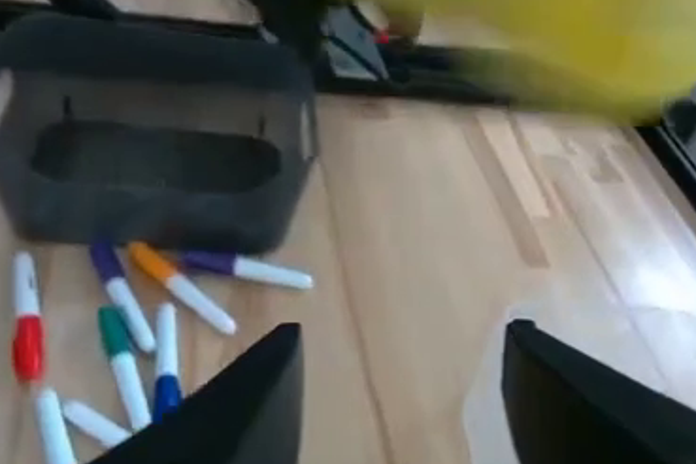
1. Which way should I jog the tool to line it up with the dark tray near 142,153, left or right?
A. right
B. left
B
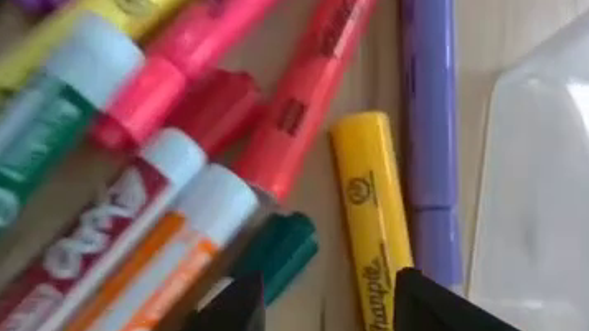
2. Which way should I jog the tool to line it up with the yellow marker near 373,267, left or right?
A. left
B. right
B
